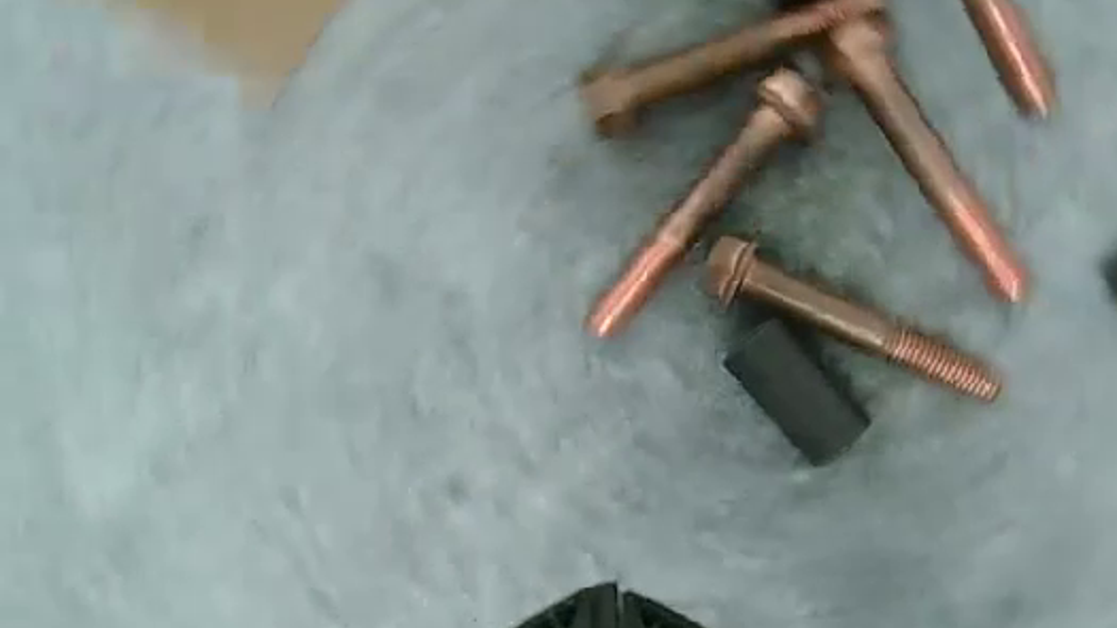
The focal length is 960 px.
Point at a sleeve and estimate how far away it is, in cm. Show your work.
Location: (794, 386)
Endpoints: (765, 414), (821, 362)
Size in pixels = √((821 − 765)² + (414 − 362)²) = 76 px
Actual size ≈ 1.8 cm
Depth = focal length × actual size ÷ size in pixels = 960 × 1.8 ÷ 76 = 22.7 cm
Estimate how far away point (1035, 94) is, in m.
0.223
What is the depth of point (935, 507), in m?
0.235
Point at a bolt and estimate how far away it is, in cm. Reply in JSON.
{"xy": [852, 326], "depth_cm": 22.5}
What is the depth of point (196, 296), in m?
0.251
